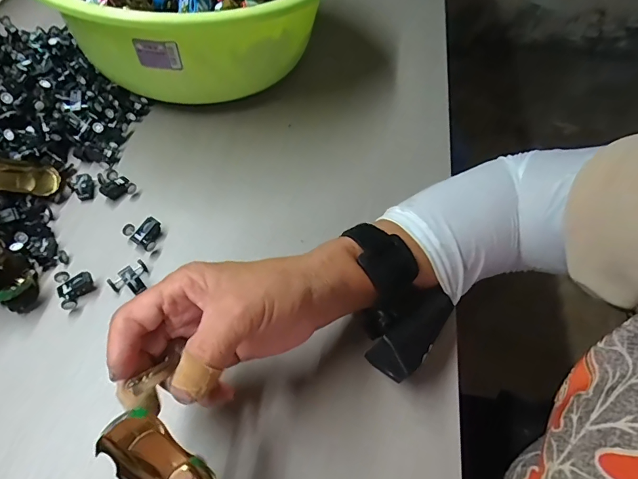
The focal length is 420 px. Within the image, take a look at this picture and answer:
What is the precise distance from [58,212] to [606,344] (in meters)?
0.439

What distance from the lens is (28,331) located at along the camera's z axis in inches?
12.18

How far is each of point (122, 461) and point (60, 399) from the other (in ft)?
0.411

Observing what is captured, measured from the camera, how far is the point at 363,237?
28.1cm

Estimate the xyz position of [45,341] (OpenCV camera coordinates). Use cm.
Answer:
(-20.5, 7.7, 30.6)

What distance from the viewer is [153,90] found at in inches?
16.92

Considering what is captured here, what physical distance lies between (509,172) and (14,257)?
39.0cm

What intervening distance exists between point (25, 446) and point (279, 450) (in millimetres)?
169

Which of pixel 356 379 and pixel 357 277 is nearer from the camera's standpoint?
pixel 357 277

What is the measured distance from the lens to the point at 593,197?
26.3 centimetres

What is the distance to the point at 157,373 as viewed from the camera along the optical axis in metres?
0.223

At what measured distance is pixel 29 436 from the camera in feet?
0.896

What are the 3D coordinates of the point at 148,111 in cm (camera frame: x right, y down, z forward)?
(-19.3, -14.5, 46.9)

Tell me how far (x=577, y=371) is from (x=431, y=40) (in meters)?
0.766

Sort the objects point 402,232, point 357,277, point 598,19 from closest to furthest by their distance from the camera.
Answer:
point 357,277 → point 402,232 → point 598,19

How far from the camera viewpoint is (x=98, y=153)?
408 mm

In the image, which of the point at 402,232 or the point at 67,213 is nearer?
the point at 402,232

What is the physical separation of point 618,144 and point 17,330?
43.8cm

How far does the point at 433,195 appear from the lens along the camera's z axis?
31.5 centimetres

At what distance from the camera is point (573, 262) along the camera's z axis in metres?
0.276

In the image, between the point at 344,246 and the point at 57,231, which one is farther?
the point at 57,231

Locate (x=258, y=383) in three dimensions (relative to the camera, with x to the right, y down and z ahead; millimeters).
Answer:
(-43, 103, 297)

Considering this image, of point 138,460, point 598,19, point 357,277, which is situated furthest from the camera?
point 598,19
